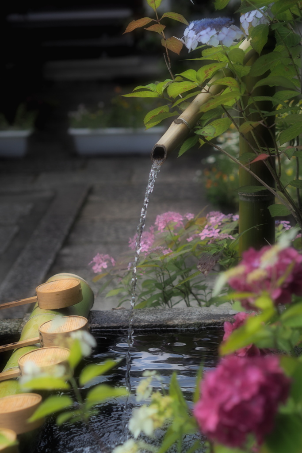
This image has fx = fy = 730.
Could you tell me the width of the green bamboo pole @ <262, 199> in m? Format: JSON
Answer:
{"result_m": 0.09}
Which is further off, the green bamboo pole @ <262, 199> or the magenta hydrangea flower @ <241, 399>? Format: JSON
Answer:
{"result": "green bamboo pole"}
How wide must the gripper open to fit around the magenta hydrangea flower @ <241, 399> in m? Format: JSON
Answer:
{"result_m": 0.15}
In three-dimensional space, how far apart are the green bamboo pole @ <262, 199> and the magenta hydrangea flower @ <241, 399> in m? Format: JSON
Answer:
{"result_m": 0.93}
